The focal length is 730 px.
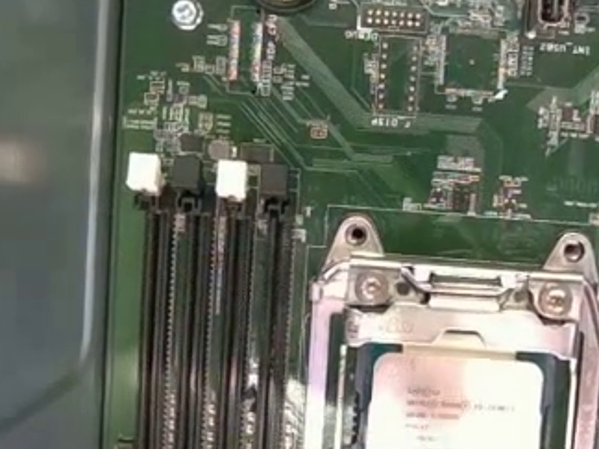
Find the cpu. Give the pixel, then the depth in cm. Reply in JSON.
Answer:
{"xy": [457, 418], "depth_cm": 18.3}

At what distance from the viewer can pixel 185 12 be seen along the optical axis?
18.9 centimetres

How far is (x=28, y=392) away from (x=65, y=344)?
0.02m

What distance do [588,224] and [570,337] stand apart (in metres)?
0.03

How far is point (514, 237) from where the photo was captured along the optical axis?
0.608ft

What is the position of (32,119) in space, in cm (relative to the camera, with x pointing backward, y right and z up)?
(-15.9, -5.4, 2.2)

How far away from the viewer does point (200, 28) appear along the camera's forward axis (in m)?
0.19

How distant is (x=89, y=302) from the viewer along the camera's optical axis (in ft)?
0.63

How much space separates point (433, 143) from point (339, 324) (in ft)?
0.17

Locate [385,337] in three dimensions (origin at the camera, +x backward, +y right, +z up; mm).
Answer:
(-184, 22, -29)

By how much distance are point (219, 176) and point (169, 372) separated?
0.186ft

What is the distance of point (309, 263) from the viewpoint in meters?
0.19

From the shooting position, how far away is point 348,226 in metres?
0.19

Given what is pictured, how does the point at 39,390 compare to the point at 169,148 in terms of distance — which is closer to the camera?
the point at 39,390

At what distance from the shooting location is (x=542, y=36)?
18.1 cm

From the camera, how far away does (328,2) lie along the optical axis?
0.19 meters

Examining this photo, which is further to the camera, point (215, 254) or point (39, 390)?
point (215, 254)
